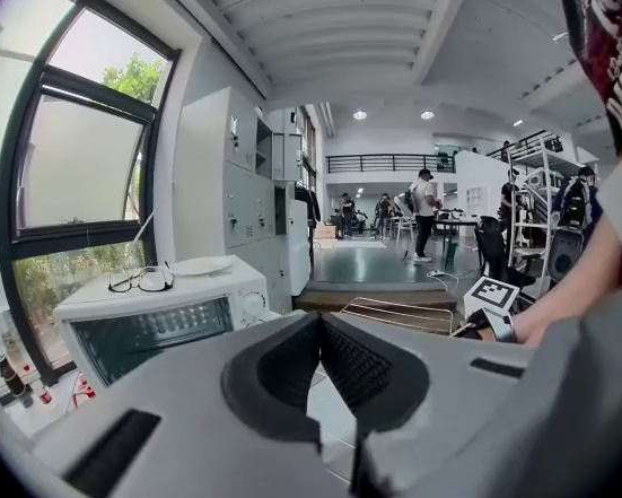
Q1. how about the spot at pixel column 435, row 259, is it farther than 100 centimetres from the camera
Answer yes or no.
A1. Yes.

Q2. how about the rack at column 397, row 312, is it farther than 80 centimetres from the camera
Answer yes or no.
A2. Yes.

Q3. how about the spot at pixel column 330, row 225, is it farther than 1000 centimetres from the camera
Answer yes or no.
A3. No.

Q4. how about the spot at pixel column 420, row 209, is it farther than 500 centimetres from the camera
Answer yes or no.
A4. No.

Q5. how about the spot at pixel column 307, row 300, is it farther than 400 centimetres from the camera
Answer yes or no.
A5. No.

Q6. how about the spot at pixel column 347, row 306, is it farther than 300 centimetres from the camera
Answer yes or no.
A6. No.

